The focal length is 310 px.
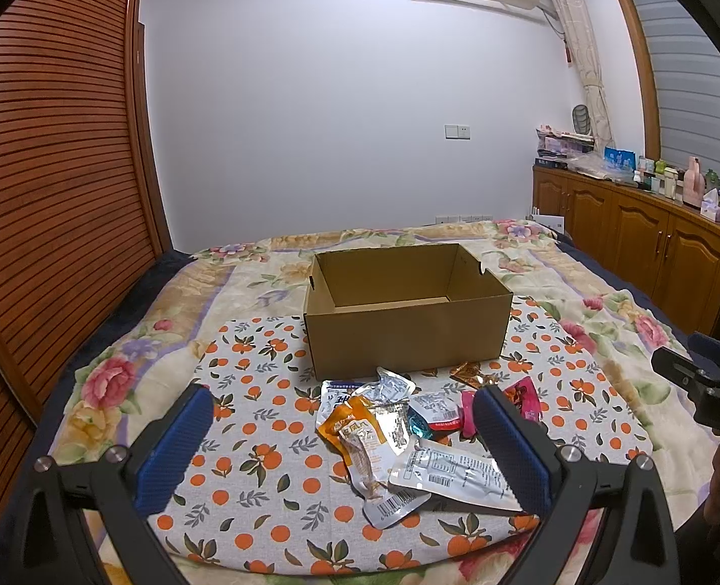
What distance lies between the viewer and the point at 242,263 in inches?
38.60

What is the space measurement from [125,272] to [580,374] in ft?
3.655

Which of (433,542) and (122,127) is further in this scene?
(122,127)

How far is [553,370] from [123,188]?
1158mm

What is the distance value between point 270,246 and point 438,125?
135.7 centimetres

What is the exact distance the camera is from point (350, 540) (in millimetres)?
238

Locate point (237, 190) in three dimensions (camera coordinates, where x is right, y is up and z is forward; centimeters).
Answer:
(-76.5, 65.3, 177.7)

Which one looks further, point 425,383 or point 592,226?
point 592,226

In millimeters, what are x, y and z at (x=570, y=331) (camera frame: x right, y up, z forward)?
(453, -79, 549)

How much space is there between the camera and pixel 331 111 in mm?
1623

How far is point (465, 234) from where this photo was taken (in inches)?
44.18

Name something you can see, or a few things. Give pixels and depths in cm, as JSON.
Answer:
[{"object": "floral-quilted bed", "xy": [155, 316], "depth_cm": 59.6}, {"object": "orange-print cloth", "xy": [266, 447], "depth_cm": 35.1}, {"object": "open cardboard box", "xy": [408, 331], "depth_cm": 43.1}]

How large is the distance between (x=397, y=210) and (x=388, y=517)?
186.5cm

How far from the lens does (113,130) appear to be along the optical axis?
602 millimetres

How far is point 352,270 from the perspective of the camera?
637 mm

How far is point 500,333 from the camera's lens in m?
0.454

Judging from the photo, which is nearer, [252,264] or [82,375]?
[82,375]

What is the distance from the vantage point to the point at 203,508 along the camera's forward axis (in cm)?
25.8
